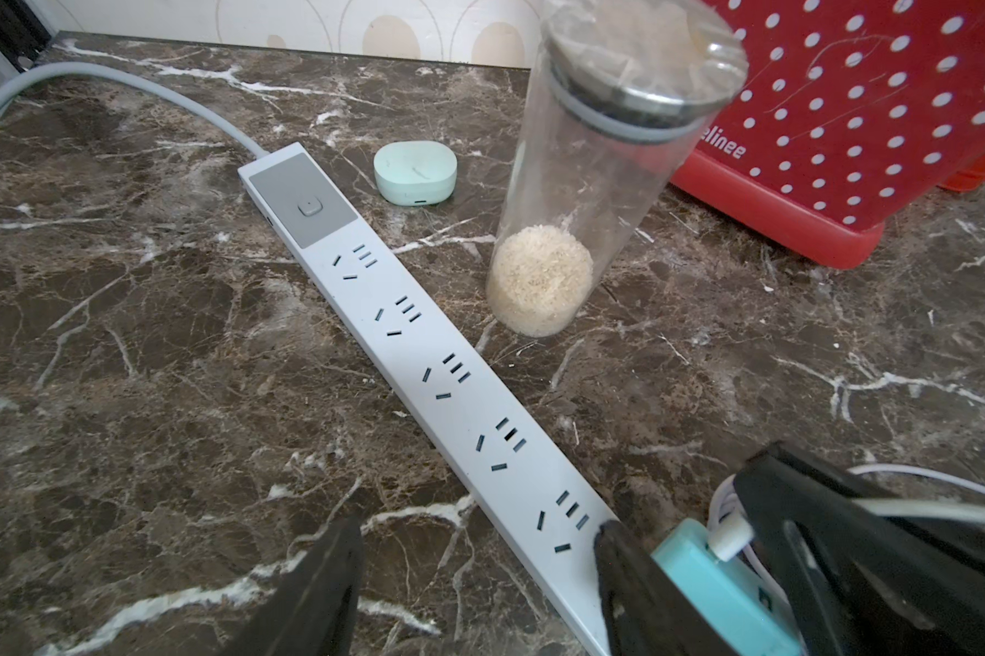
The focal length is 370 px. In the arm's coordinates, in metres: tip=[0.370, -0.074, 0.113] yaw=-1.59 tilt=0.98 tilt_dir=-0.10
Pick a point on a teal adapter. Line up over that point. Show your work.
Teal adapter: at (712, 590)
Going straight down, the gripper lands at: (451, 543)
Error right in the image ≈ 0.084 m
Error up in the image ≈ -0.014 m
Image right, in the arm's axes = (cos(yaw), sin(yaw)) = (cos(-1.59), sin(-1.59)) = (-0.019, -1.000)
Image up, in the arm's axes = (-sin(yaw), cos(yaw)) = (1.000, -0.019)
Move = error right * image right + error up * image up = 0.084 * (-0.019, -1.000) + (-0.014) * (1.000, -0.019) = (-0.016, -0.084) m
New position = tip + move = (0.370, -0.074) + (-0.016, -0.084) = (0.354, -0.158) m
Length of the move = sqrt((-0.016)^2 + (-0.084)^2) = 0.086 m
Lined up before the move (within 0.02 m)? 0.086 >= 0.02, so no
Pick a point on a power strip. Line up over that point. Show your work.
Power strip: at (408, 344)
Going straight down, the gripper lands at: (451, 543)
Error right in the image ≈ -0.028 m
Error up in the image ≈ 0.086 m
Image right, in the arm's axes = (cos(yaw), sin(yaw)) = (cos(-1.59), sin(-1.59)) = (-0.019, -1.000)
Image up, in the arm's axes = (-sin(yaw), cos(yaw)) = (1.000, -0.019)
Move = error right * image right + error up * image up = -0.028 * (-0.019, -1.000) + 0.086 * (1.000, -0.019) = (0.087, 0.026) m
New position = tip + move = (0.370, -0.074) + (0.087, 0.026) = (0.457, -0.048) m
Length of the move = sqrt(0.087^2 + 0.026^2) = 0.091 m
Lined up before the move (within 0.02 m)? 0.091 >= 0.02, so no
